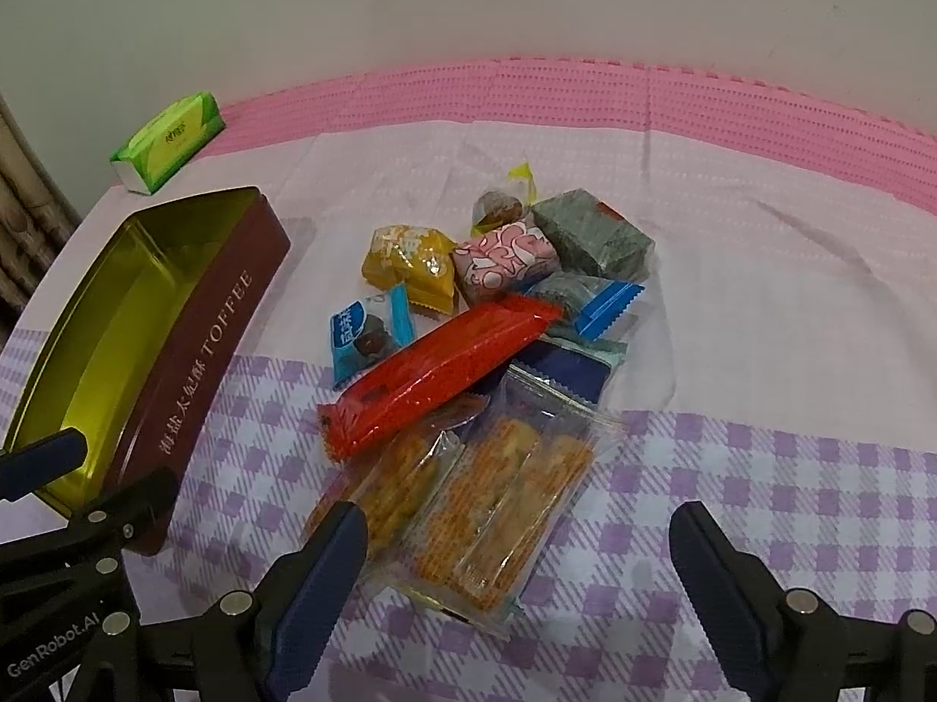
The distance from the camera to the blue candy is 0.215 m.
The real-world length of the red packet comes to approximately 0.114 m.
Measured from the camera, the green tissue pack near (167,140) is 0.373 m away.
Measured from the camera, the closer of the yellow pack near (412,264) and the red packet is the red packet.
